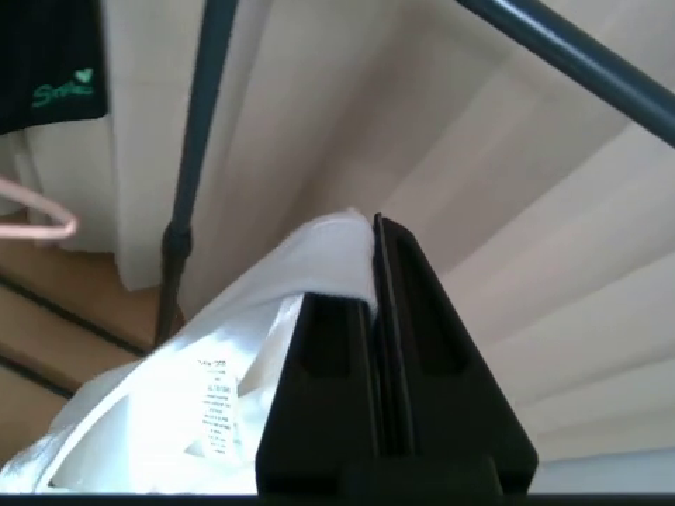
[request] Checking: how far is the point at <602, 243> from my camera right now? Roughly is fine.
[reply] 62cm
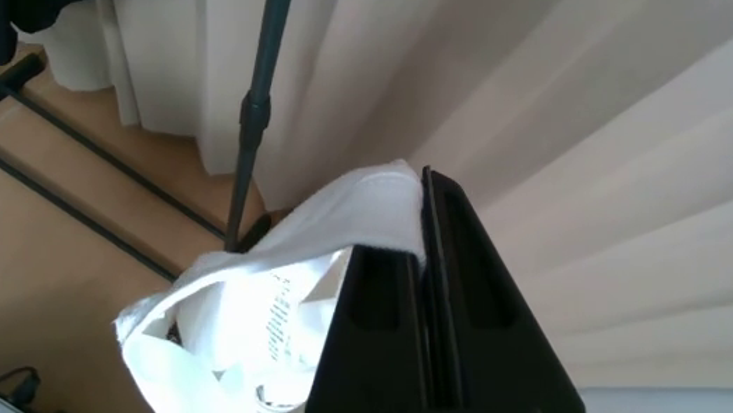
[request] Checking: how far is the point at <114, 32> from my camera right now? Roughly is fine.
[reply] 93cm
